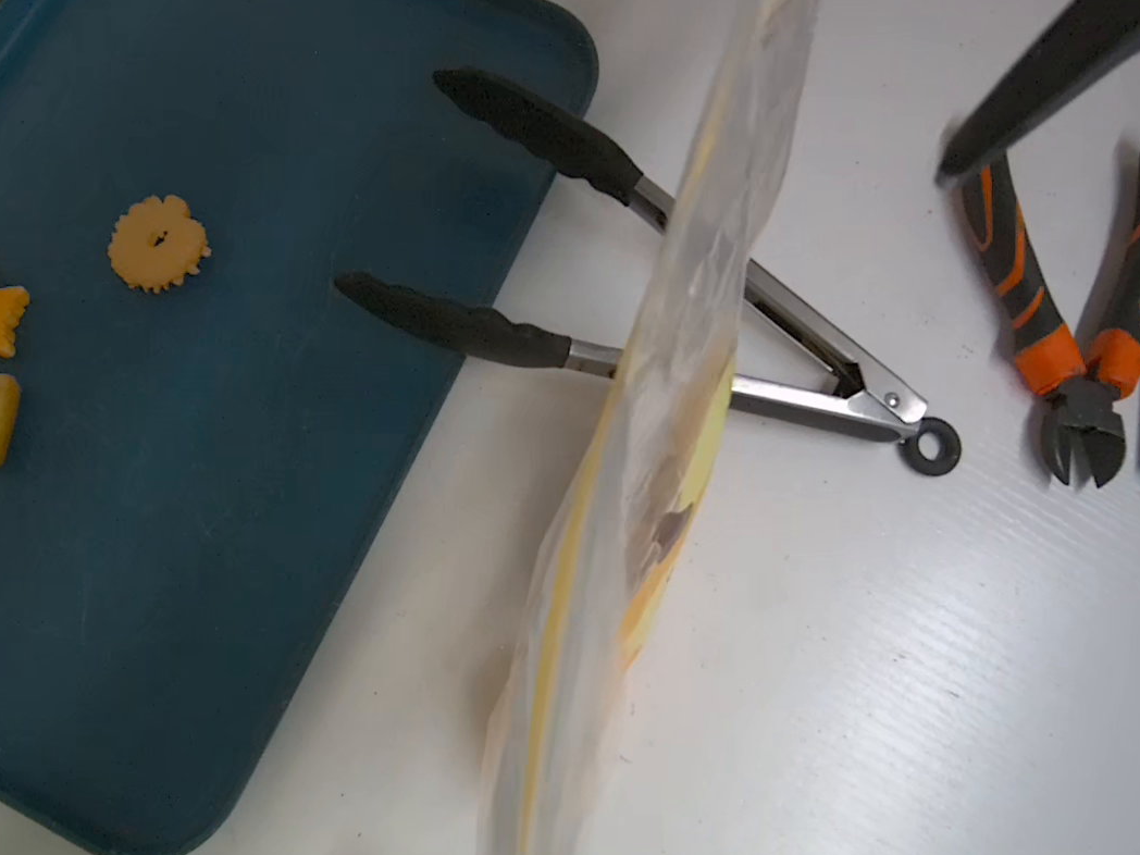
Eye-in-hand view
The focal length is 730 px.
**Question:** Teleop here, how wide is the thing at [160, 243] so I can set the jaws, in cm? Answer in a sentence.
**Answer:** In reality, the thing at [160, 243] is 3.9 centimeters wide.

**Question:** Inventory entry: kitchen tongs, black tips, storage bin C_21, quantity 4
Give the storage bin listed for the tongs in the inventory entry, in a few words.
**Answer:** Bin C_21

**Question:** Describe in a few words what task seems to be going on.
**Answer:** Bagging small yellow-orange parts

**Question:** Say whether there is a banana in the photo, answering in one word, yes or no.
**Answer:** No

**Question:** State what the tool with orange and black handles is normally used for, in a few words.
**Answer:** Cutting wire

